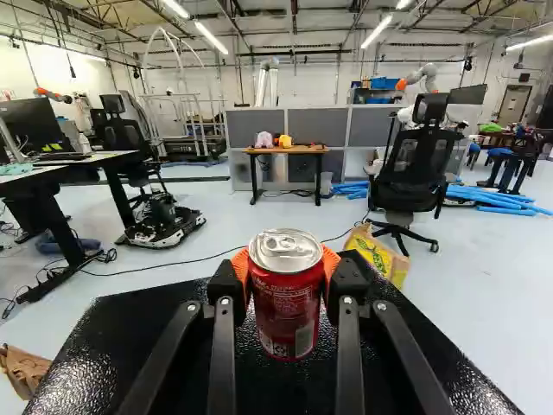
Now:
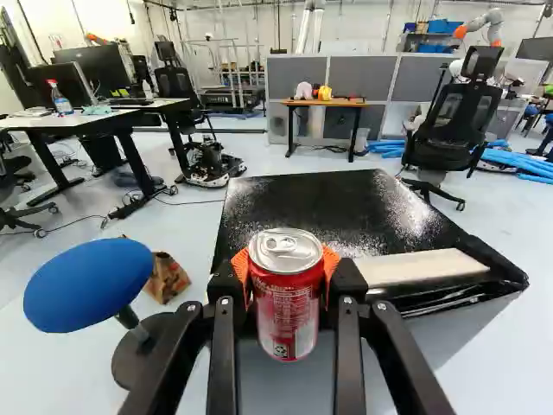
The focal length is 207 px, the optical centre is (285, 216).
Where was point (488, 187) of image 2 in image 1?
[453, 222]
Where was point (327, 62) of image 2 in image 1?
[285, 114]
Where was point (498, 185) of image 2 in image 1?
[461, 219]
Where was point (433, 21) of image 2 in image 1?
[374, 79]
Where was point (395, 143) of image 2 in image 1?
[358, 185]
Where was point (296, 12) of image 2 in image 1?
[256, 73]
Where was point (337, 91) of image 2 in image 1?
[297, 139]
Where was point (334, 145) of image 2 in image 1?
[300, 189]
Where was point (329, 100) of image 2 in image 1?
[290, 148]
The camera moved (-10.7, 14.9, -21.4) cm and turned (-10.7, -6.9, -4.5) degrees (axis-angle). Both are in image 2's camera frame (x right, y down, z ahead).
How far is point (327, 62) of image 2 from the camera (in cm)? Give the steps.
Match in image 1: (285, 114)
Lens distortion: small
Corrected for the turn = (285, 114) rotated by (10.7, 6.9, 4.5) degrees = (322, 60)
Disparity in x = 322 - 327 = -5 px, too small to triangulate
Estimated depth ~ 260.6 cm
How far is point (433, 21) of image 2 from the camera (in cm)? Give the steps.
Match in image 1: (374, 79)
Lens distortion: too large to triangulate
Estimated depth ~ 531.9 cm
